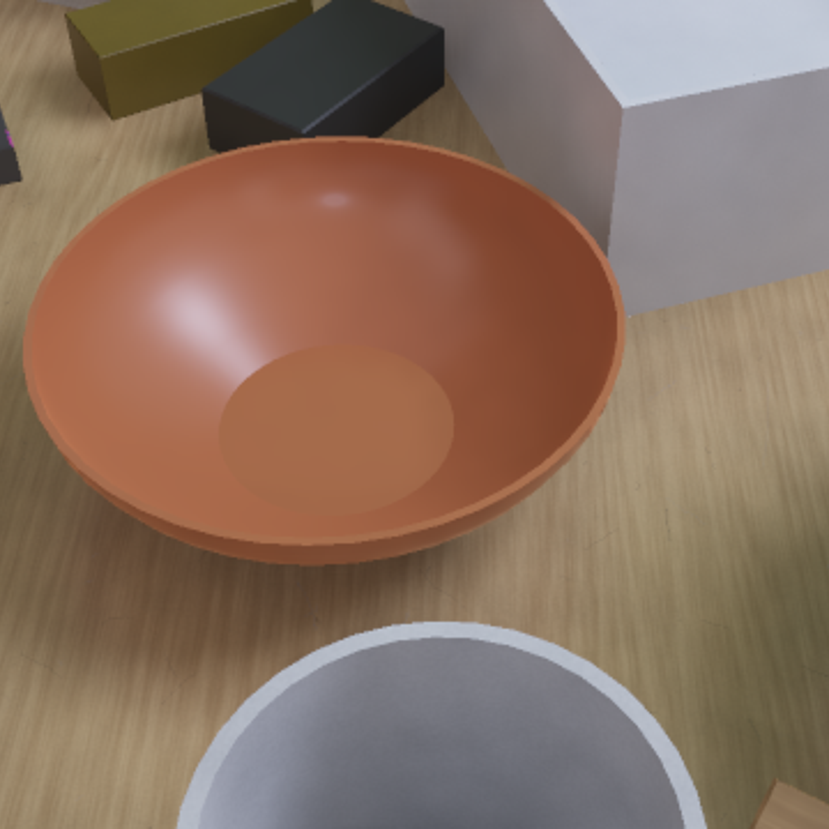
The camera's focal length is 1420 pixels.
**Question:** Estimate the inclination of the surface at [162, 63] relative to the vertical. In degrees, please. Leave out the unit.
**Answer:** 0

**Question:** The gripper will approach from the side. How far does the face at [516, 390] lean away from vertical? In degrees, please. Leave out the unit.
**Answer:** 55

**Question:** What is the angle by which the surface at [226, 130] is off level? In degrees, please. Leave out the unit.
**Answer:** 90

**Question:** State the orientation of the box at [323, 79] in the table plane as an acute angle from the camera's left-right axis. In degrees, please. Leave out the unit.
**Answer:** 54

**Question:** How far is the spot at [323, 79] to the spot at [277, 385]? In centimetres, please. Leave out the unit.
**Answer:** 12.0

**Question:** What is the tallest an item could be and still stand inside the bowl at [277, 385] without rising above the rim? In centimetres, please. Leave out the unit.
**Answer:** 4.1

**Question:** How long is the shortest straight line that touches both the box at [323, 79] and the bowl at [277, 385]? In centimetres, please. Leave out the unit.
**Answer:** 3.5

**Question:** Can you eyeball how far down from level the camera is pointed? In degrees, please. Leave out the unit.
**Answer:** 46

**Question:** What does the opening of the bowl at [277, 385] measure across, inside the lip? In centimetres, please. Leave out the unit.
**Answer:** 14.3

